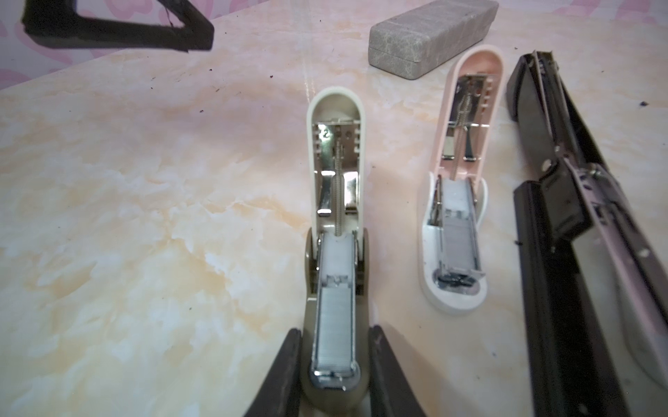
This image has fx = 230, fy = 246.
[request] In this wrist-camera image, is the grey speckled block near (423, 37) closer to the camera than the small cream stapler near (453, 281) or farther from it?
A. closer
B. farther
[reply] B
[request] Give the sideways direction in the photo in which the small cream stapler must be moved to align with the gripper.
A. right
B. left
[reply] B
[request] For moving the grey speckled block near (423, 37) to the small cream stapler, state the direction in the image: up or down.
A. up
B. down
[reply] B
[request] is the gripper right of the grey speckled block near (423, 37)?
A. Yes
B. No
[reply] B
